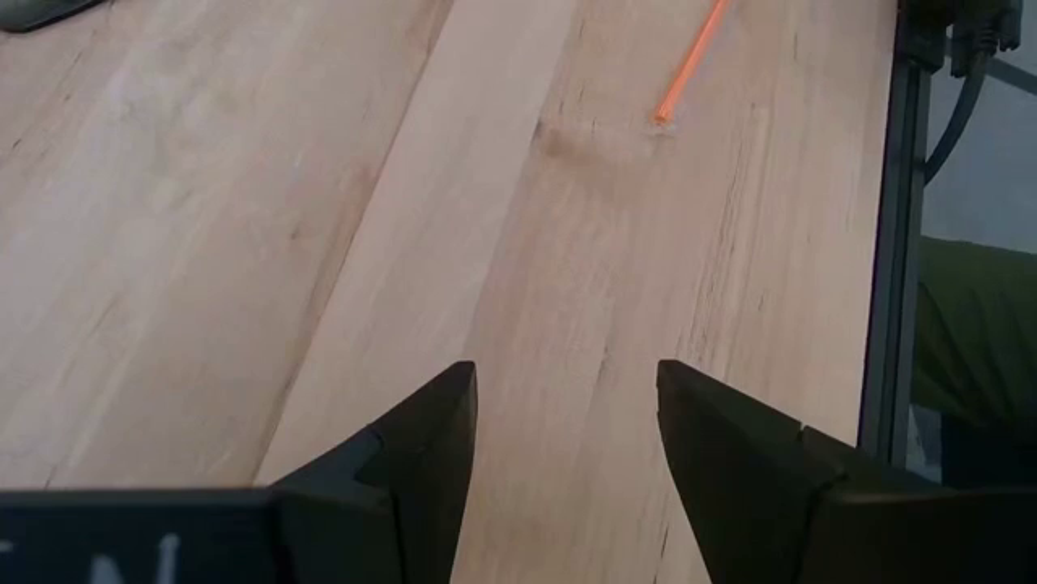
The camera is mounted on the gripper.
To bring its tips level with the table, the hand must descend 0.07 m.
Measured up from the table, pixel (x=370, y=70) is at 0.00 m.
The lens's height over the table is 0.17 m.
